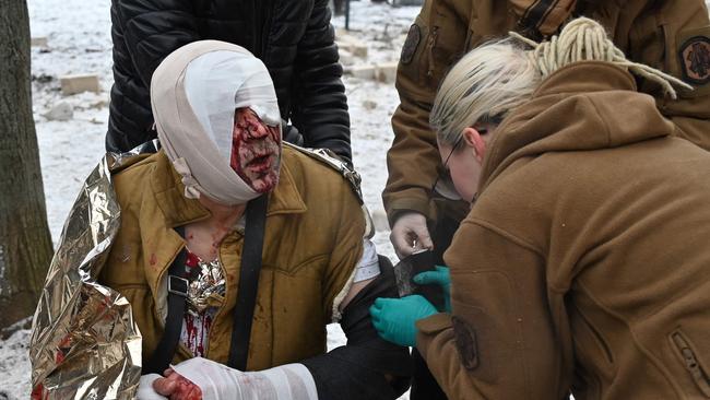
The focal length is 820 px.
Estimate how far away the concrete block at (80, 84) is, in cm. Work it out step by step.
Edges: (60, 86), (99, 83)
Real span ~ 36.3 cm
Span in the image = sqrt((99 - 60)**2 + (86 - 83)**2) = 39 px
Depth = focal length * real span / span in the image = 820 * 36.3 / 39 = 763.2 cm
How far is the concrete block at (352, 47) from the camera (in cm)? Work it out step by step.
Edges: (336, 37), (367, 56)
Real span ~ 39.9 cm
Span in the image = sqrt((367 - 336)**2 + (56 - 37)**2) = 36 px
Depth = focal length * real span / span in the image = 820 * 39.9 / 36 = 908.8 cm
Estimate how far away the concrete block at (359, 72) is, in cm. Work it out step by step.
Edges: (344, 71), (375, 71)
Real span ~ 30.4 cm
Span in the image = 375 - 344 = 31 px
Depth = focal length * real span / span in the image = 820 * 30.4 / 31 = 804.1 cm
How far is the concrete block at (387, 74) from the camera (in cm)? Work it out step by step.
Edges: (375, 72), (396, 72)
Real span ~ 20.9 cm
Span in the image = 396 - 375 = 21 px
Depth = focal length * real span / span in the image = 820 * 20.9 / 21 = 816.1 cm
